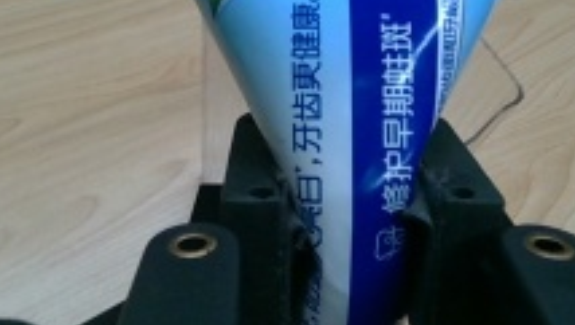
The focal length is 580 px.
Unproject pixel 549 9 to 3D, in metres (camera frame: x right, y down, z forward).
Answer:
(0.206, -0.121, 0.454)

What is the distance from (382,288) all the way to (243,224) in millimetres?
24

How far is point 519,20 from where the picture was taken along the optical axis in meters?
0.44

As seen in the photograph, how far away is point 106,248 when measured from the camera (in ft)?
0.93

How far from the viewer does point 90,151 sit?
308mm

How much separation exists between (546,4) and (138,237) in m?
0.36

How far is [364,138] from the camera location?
0.262ft

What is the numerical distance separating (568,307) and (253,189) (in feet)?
0.13

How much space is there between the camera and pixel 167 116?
0.33 meters

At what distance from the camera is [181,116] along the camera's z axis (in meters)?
0.33

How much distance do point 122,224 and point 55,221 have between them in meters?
0.03

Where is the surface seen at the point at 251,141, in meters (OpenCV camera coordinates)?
(-0.006, -0.004, 0.094)

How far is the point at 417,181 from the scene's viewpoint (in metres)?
0.08

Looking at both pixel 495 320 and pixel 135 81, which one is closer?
pixel 495 320

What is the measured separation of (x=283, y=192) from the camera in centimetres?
8.2

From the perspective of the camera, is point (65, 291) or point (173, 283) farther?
point (65, 291)

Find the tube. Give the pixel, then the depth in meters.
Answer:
(353, 81), 0.077 meters
